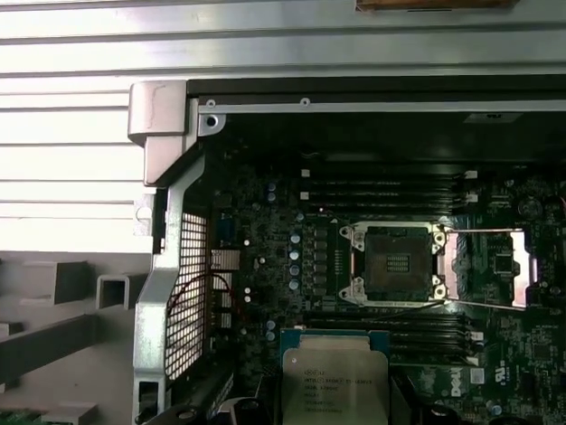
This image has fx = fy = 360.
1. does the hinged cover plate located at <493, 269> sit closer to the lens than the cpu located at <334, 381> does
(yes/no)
No
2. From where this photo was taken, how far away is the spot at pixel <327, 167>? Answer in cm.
32.1 centimetres
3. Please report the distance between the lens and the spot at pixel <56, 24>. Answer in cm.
39.0 centimetres
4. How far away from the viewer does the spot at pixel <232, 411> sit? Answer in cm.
10.2 centimetres
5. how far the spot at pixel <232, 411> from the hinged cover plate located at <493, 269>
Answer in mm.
285 millimetres
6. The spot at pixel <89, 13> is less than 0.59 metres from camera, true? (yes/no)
Yes
